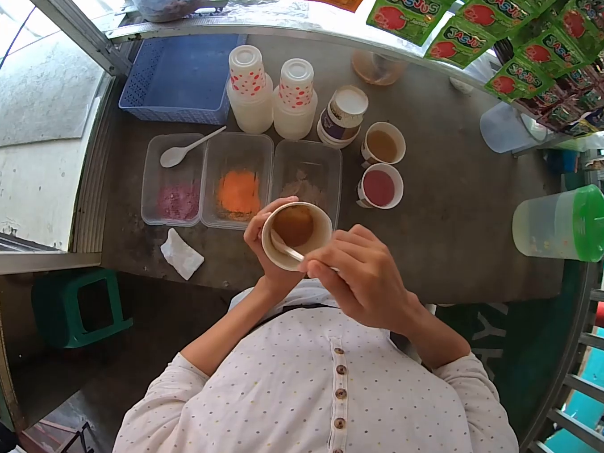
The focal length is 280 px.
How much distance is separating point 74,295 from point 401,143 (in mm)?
1210

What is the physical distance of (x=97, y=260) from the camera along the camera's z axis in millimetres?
434

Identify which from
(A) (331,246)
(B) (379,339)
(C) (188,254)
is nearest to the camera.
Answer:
(A) (331,246)

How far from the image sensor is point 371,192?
467mm

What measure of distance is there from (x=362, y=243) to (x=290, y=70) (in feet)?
0.818

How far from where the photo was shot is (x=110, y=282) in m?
1.068

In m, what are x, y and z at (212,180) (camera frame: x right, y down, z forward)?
(-0.165, -0.086, 0.486)

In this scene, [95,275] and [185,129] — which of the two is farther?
[95,275]

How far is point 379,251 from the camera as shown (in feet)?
0.755

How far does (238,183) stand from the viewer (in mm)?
493

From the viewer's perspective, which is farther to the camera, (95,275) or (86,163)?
(95,275)

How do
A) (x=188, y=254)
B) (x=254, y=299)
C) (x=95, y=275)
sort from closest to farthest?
1. (x=254, y=299)
2. (x=188, y=254)
3. (x=95, y=275)

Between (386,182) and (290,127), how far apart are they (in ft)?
0.640

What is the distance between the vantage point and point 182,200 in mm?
475

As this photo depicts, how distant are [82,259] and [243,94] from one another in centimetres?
41.2

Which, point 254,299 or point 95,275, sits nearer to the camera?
point 254,299

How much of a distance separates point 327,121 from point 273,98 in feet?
0.332

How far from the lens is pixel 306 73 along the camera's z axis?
1.079 ft

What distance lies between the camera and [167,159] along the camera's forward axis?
0.468 metres

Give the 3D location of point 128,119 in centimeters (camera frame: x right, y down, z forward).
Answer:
(-35.9, -23.1, 46.5)

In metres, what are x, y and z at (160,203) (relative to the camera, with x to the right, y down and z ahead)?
(-0.266, -0.045, 0.471)

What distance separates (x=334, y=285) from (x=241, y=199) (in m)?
0.313

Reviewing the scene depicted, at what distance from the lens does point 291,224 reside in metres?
0.370
